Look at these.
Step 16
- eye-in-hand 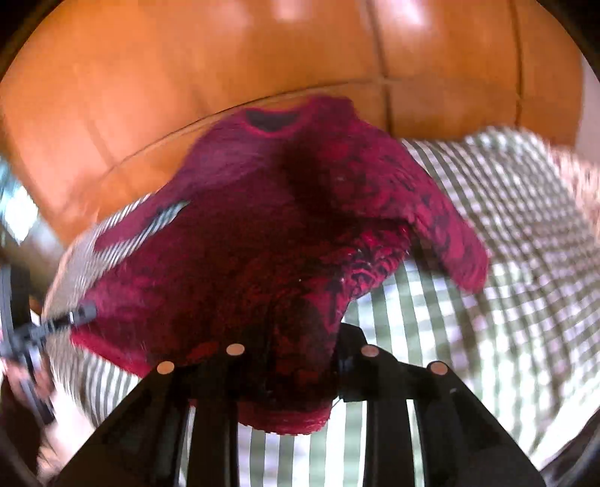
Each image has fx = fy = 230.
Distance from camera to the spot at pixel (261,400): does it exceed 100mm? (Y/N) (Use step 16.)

N

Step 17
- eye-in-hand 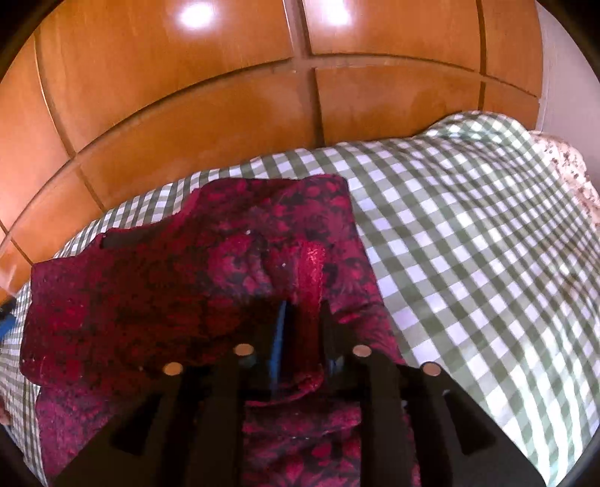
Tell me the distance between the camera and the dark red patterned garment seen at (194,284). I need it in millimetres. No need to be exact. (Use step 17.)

about 131mm

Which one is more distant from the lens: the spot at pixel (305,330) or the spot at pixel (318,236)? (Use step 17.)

the spot at pixel (318,236)

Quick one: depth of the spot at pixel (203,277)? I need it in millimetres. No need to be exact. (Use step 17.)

about 131mm

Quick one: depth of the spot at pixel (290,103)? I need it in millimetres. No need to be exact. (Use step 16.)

about 416mm

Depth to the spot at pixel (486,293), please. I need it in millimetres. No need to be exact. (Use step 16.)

about 188mm

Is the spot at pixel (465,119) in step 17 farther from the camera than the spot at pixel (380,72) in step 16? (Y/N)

N

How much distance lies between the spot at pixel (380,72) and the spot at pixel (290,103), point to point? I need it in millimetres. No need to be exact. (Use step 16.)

about 204mm

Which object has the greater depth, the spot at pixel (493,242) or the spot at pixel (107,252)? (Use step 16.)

the spot at pixel (107,252)

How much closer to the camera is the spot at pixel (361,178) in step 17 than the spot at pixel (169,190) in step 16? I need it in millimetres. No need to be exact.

187mm

